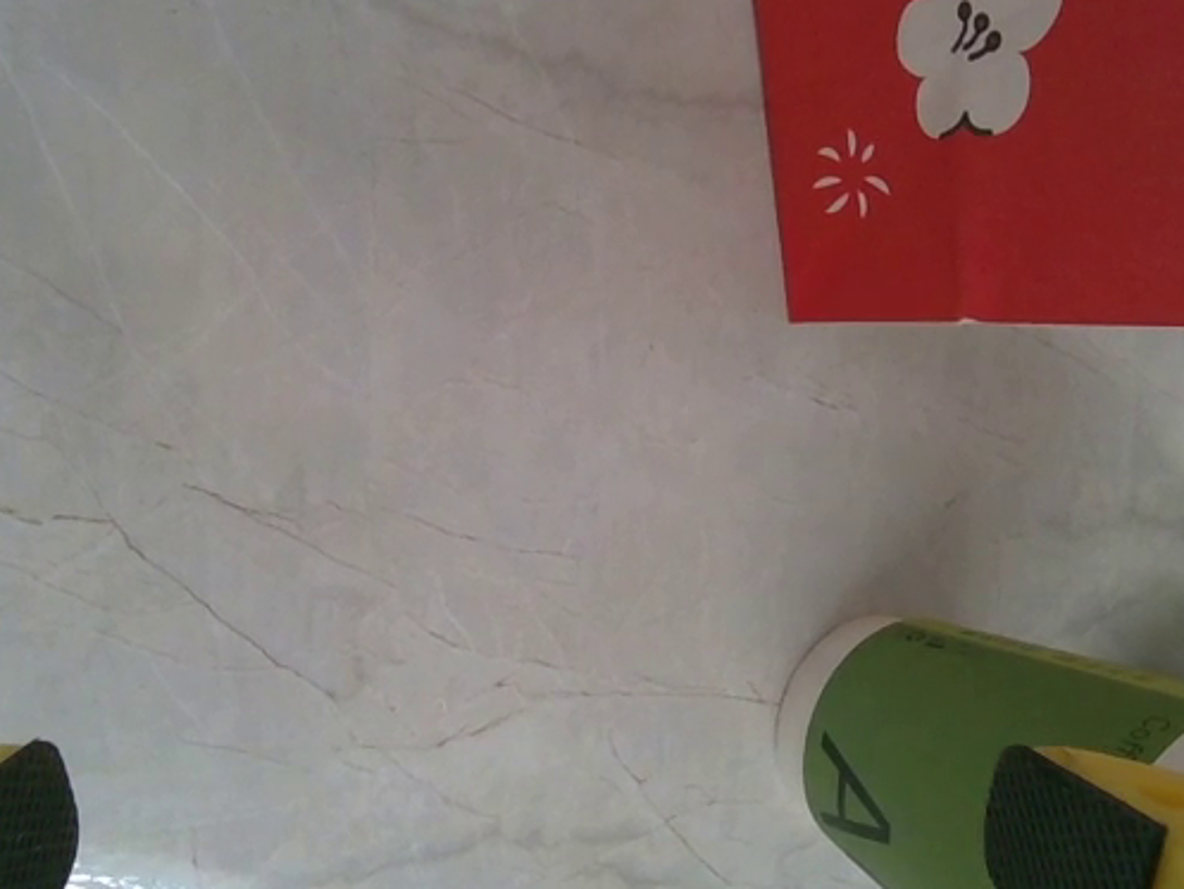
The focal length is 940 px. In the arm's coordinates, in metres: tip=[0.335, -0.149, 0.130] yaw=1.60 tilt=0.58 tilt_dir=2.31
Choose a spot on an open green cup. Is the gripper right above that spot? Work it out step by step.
Open green cup: at (966, 740)
Spot straight below the gripper: (284, 571)
Gap right in the picture ≈ 0.128 m
Gap up in the picture ≈ -0.038 m
Picture right, in the arm's axes = (cos(yaw), sin(yaw)) = (cos(1.60), sin(1.60)) = (-0.029, 1.000)
Picture up, in the arm's axes = (-sin(yaw), cos(yaw)) = (-1.000, -0.029)
Move = gap right · picture right + gap up · picture up = 0.128 · (-0.029, 1.000) + (-0.038) · (-1.000, -0.029) = (0.034, 0.129) m
New position = tip + move = (0.335, -0.149) + (0.034, 0.129) = (0.369, -0.020) m
Length of the move = √(0.034² + 0.129²) = 0.133 m
Lined up (within 0.02 m)? 0.133 ≥ 0.02, so no
